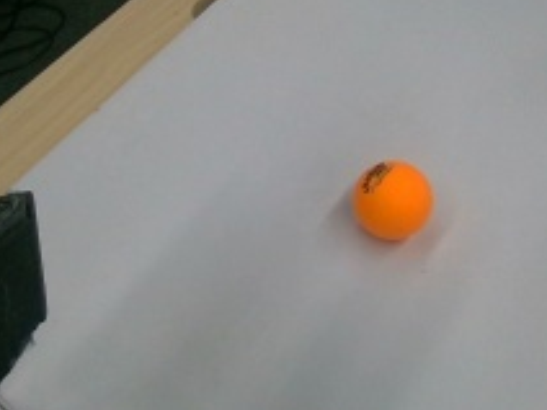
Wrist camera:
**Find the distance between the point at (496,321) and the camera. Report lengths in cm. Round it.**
It's 28 centimetres away.

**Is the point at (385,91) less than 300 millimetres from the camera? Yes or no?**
no

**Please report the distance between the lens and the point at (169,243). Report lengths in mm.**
Its depth is about 330 millimetres.

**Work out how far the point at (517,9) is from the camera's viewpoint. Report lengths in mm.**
It's roughly 402 millimetres from the lens.

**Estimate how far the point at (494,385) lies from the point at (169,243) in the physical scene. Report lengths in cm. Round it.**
Straight line: 19 centimetres.

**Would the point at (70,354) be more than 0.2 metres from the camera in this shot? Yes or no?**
yes

